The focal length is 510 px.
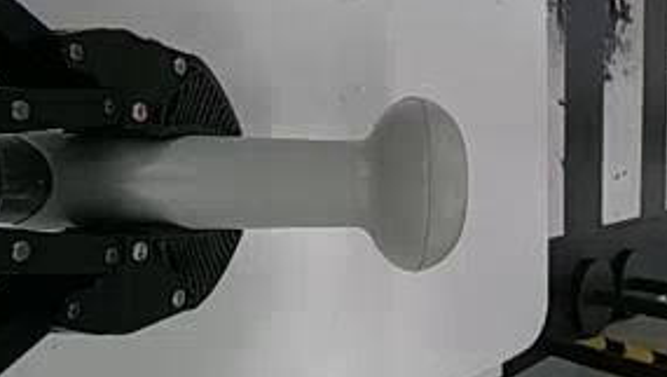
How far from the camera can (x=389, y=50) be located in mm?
318

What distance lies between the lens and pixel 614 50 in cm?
204.7

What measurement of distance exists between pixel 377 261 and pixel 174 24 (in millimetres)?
177

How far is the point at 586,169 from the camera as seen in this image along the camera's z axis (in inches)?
76.74

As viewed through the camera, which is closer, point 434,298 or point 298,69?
point 298,69

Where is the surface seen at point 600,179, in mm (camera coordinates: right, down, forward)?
(1130, -39, 2027)

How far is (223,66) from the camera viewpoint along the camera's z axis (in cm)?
25.7

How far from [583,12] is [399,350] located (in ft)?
6.489

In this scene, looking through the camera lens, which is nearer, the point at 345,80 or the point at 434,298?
the point at 345,80

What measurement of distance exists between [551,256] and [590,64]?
80.1 cm

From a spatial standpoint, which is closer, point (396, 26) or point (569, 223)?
point (396, 26)

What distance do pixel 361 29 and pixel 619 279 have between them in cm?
227.5

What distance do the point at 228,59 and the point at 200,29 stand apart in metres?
0.019

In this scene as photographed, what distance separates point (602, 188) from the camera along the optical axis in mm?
2040

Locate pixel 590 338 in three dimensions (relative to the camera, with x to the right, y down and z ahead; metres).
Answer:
(1.061, 0.622, 1.985)

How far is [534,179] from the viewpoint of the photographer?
16.63 inches

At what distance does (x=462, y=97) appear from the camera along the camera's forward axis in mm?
361

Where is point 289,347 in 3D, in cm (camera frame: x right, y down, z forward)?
(-2.4, 8.8, 28.7)

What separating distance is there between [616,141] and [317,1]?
2.210 metres

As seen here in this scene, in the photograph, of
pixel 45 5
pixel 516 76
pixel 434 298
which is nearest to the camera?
pixel 45 5

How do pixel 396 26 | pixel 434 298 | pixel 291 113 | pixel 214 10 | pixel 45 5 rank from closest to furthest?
pixel 45 5 → pixel 214 10 → pixel 291 113 → pixel 396 26 → pixel 434 298

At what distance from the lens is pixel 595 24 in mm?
1934

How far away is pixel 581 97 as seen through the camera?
189.4 cm
